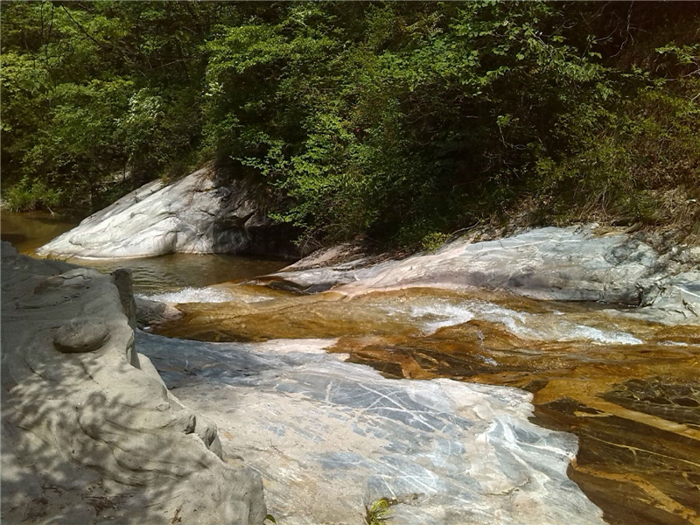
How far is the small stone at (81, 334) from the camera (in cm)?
312.3
